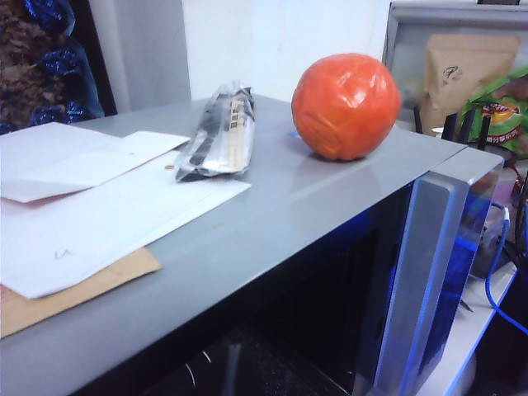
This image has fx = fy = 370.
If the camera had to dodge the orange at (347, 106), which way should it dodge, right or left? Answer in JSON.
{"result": "left"}
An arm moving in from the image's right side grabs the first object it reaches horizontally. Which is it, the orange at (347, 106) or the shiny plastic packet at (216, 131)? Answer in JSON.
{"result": "the orange"}
